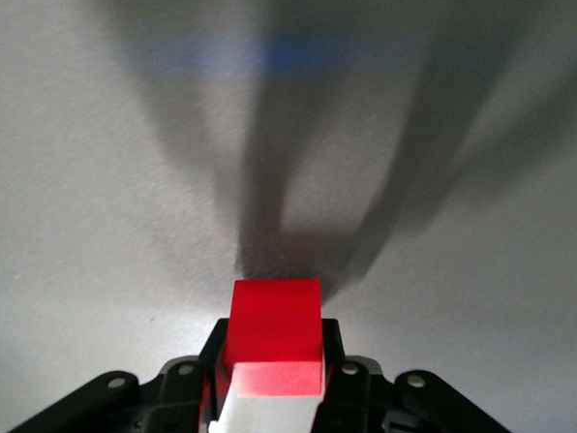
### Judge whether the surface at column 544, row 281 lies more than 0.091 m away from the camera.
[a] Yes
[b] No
[a]

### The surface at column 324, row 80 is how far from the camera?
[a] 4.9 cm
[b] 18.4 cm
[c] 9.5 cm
[c]

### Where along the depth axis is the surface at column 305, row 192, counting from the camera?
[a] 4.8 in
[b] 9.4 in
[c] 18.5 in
[a]

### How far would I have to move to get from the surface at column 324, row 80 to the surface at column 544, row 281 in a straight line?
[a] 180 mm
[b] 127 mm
[b]

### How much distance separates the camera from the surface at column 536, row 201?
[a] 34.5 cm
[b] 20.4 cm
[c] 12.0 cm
[c]

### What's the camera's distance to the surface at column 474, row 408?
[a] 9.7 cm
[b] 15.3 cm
[a]

